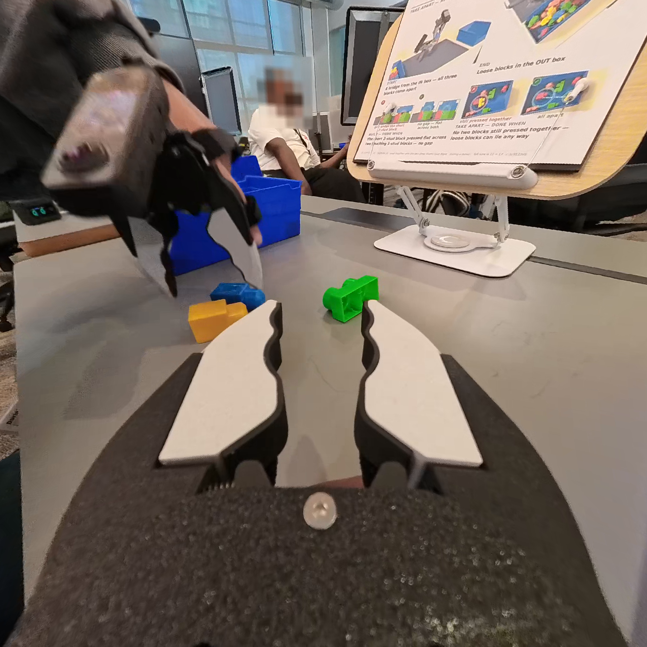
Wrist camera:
> What is the depth value of the spot at pixel (315, 170) (millimetres)? Leave out the unit.
1555
> The spot at pixel (275, 184) vs the spot at pixel (466, 315): is the first one farther from the camera? Write 1 for yes and 0 for no.
1
> Looking at this photo, what's the depth of the spot at pixel (63, 41) (millimetres)? Leave out the unit.
181
> What is the distance between the camera and the spot at pixel (555, 203) (millimetres)? Leave out the unit.
1197
> what is distance between the spot at pixel (555, 203) and the spot at pixel (134, 183)
Use millimetres. Leave out the unit.
1605
> Tell me the distance between the spot at pixel (315, 170) and the spot at pixel (466, 315). Use millimetres. Leave out the unit.
1536
> In this picture, how far from the camera is the spot at pixel (74, 210) (millimetres)? Leave out the unit.
144
